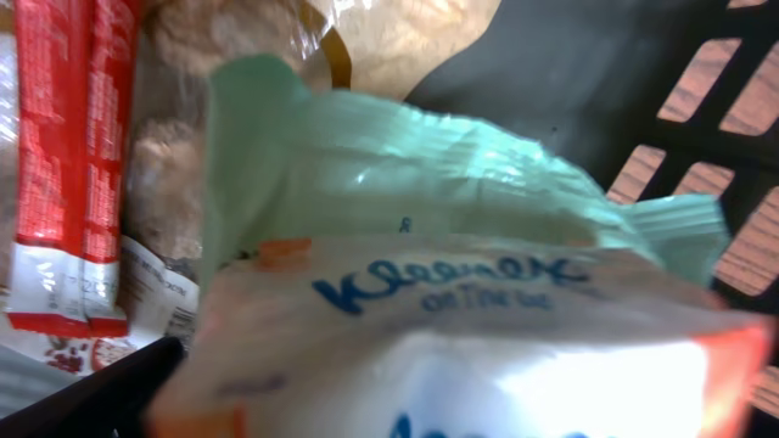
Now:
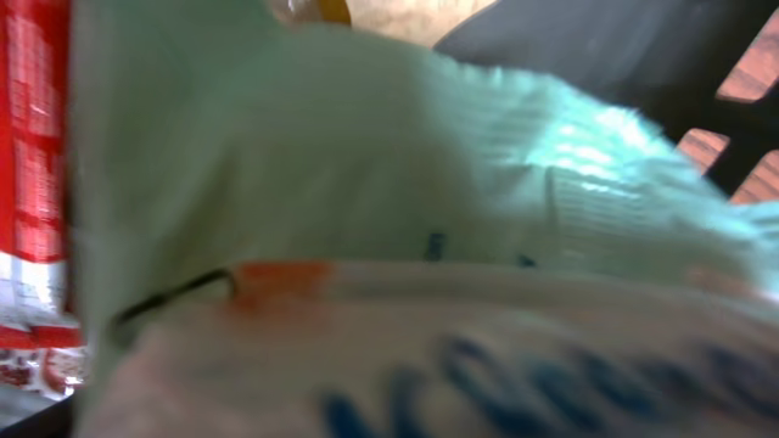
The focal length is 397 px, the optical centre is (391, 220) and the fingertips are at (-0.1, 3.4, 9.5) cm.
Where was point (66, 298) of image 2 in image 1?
[117, 294]
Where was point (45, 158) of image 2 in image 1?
[109, 178]
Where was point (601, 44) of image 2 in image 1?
[565, 75]
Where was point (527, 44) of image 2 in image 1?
[502, 76]
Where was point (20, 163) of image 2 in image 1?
[91, 183]
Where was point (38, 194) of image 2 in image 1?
[102, 206]
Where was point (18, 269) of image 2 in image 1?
[83, 268]
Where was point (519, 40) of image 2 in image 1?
[495, 73]
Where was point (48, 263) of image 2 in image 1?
[105, 263]
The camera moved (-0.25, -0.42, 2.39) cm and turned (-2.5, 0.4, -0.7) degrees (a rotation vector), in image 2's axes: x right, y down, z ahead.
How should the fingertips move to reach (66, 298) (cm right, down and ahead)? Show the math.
Same point in image 1: (117, 294)
Lens distortion: small
Corrected for the turn = (117, 294) rotated by (2.5, -0.4, 0.7) degrees = (114, 273)
Shift in x = 114 - 66 = 48 px
Pixels from centre = 114 - 391 = -277 px
Depth = (focal length * move right - pixels from centre * move ahead) / shift = (397 * (-0.25) - (-277) * 2.39) / 48 = (-99.25 - (-662.03)) / 48 = 562.78 / 48 = 11.7 cm
Right of the camera ≈ -9.7 cm
Down from the camera ≈ 2.4 cm
Offset = (right, down, depth) - fingertips = (-9.7, 2.4, 11.7) - (-0.1, 3.4, 9.5) = (-9.6, -1.0, 2.2) cm
Between the fingers? no
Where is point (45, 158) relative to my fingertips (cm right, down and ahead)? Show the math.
Same point in image 1: (109, 178)
Lens distortion: small
Corrected for the turn = (109, 178) rotated by (2.5, -0.4, 0.7) degrees = (104, 157)
Shift in x = 104 - 45 = 59 px
Pixels from centre = 104 - 391 = -287 px
Depth = (focal length * move right - pixels from centre * move ahead) / shift = (397 * (-0.25) - (-287) * 2.39) / 59 = (-99.25 - (-685.93)) / 59 = 586.68 / 59 = 9.9 cm
Right of the camera = (x - centre x) * depth / focal length = (45 - 391) * 9.9 / 397 = -8.6 cm
Down from the camera = (y - centre y) * depth / focal length = (158 - 220) * 9.9 / 397 = -1.5 cm
Offset = (right, down, depth) - fingertips = (-8.6, -1.5, 9.9) - (-0.1, 3.4, 9.5) = (-8.5, -4.9, 0.4) cm
Between the fingers? no
